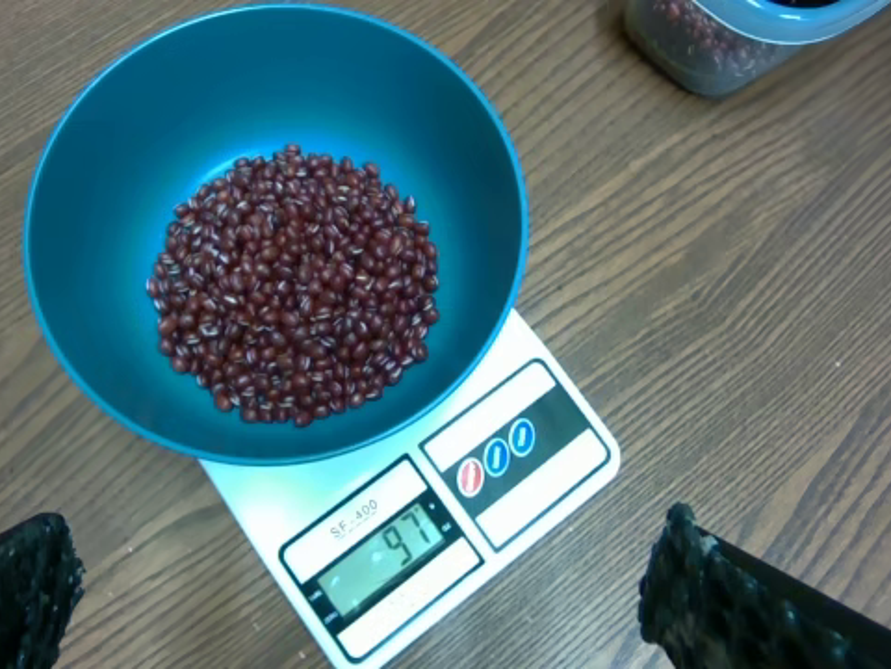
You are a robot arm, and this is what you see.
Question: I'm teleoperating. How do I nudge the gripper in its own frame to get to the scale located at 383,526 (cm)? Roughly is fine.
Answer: Right 1 cm, down 11 cm, forward 12 cm

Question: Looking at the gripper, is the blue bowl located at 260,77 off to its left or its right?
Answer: Left

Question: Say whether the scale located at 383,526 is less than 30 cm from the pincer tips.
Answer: Yes

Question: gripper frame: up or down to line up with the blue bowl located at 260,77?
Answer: Up

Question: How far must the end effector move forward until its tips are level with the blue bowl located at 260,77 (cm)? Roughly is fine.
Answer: Approx. 20 cm

